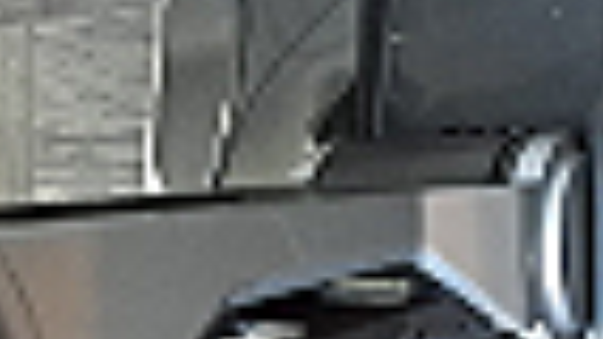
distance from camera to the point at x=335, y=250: 28 centimetres
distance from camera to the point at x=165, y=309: 22 centimetres
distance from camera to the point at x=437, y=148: 44 centimetres
